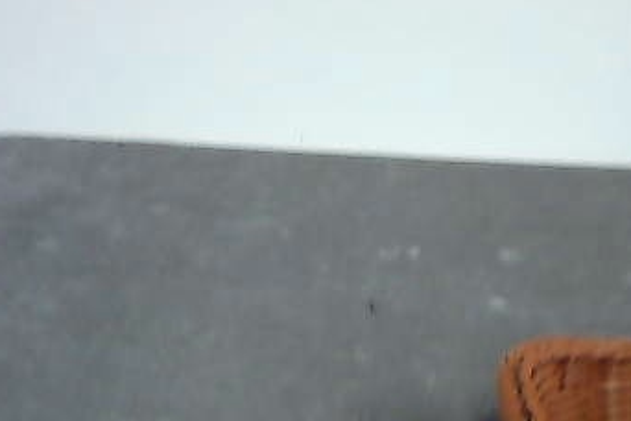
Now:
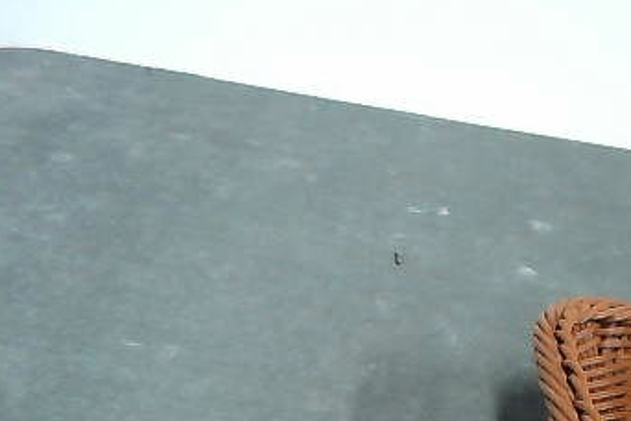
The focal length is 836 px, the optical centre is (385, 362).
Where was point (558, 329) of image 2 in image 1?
[517, 373]
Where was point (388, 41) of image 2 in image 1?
[347, 90]
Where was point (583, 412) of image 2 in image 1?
out of view
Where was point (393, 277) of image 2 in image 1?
[370, 326]
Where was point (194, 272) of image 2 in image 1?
[181, 344]
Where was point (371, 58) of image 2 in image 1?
[333, 107]
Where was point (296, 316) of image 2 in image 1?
[280, 377]
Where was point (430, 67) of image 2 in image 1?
[391, 110]
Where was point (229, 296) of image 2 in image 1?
[216, 364]
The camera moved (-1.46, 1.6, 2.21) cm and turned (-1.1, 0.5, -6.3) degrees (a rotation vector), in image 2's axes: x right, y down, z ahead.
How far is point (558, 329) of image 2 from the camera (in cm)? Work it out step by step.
Same point in image 1: (517, 373)
Lens distortion: small
Without the rotation = (517, 373) rotated by (1.1, -0.5, 6.3) degrees = (508, 371)
Disparity in x = 508 - 558 = -50 px
Pixels from centre = 508 - 385 = 123 px
Depth = (focal length × move right - pixels from centre × move ahead) / disparity = (836 × (-1.46) - 123 × 2.21) / (-50) = (-1220.56 - 271.83) / (-50) = -1492.39 / (-50) = 29.8 cm
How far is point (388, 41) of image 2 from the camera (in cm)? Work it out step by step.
Same point in image 1: (347, 90)
Lens distortion: small
Without the rotation = (347, 90) rotated by (1.1, -0.5, 6.3) degrees = (371, 69)
Disparity in y = 69 - 41 = 28 px
Pixels from centre = 69 - 362 = -293 px
Depth = (focal length × move down - pixels from centre × move ahead) / disparity = (836 × 1.6 - (-293) × 2.21) / 28 = (1337.6 - (-647.53)) / 28 = 1985.13 / 28 = 70.9 cm
